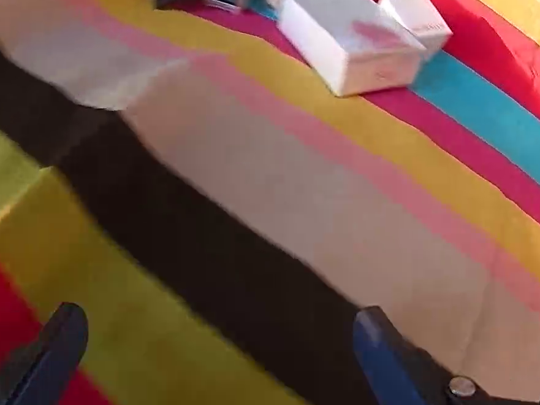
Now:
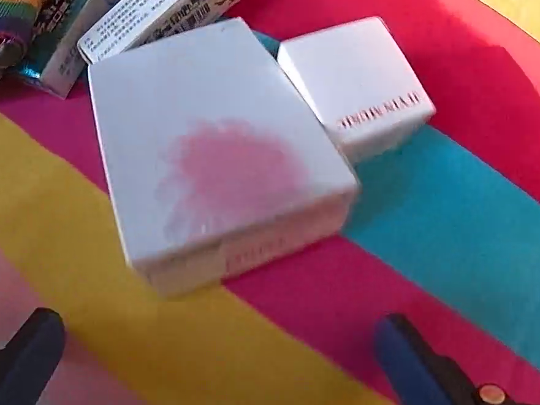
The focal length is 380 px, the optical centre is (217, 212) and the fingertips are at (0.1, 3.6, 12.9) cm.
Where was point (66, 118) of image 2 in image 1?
[247, 20]
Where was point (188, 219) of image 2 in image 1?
[365, 45]
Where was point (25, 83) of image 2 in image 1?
out of view
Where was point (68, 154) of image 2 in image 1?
[258, 35]
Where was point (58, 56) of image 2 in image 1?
out of view
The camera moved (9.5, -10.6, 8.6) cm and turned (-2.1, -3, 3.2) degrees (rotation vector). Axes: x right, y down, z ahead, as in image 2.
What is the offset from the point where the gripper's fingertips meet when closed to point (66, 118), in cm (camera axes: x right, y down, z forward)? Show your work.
In image 1: (247, 20)
Lens distortion: too large to triangulate
Depth ≈ 14.6 cm
Right of the camera ≈ -6.3 cm
Down from the camera ≈ -3.9 cm
Offset = (right, down, depth) - fingertips = (-6.3, -3.9, 14.6) - (0.1, 3.6, 12.9) = (-6.4, -7.5, 1.7) cm
Is that point where the fingertips would close? no
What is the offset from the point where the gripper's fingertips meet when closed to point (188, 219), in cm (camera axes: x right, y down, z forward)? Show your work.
In image 1: (365, 45)
Lens distortion: too large to triangulate
Depth ≈ 9.7 cm
Right of the camera = (x - centre x) * depth / focal length = (188 - 217) * 9.7 / 380 = -0.7 cm
Down from the camera = (y - centre y) * depth / focal length = (219 - 212) * 9.7 / 380 = 0.2 cm
Offset = (right, down, depth) - fingertips = (-0.7, 0.2, 9.7) - (0.1, 3.6, 12.9) = (-0.8, -3.4, -3.2) cm
Is that point where the fingertips would close? no
